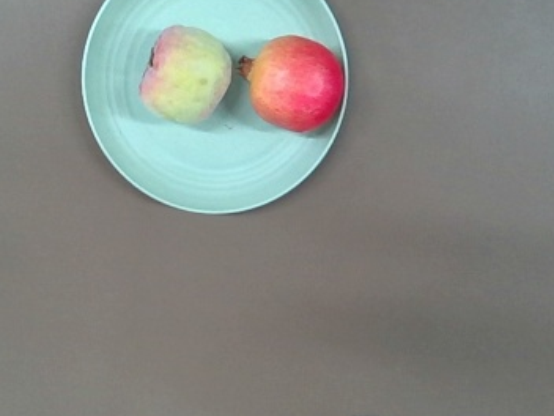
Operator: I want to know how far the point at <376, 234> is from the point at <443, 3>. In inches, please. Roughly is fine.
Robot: Roughly 8 in in a straight line.
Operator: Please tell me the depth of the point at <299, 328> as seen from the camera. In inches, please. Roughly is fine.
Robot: About 23 in from the camera.
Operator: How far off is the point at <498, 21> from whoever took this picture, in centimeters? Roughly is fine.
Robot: I'd estimate 54 cm.
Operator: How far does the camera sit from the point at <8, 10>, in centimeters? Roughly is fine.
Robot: I'd estimate 51 cm.
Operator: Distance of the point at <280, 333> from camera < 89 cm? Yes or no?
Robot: Yes
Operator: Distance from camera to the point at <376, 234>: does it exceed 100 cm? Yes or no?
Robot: No
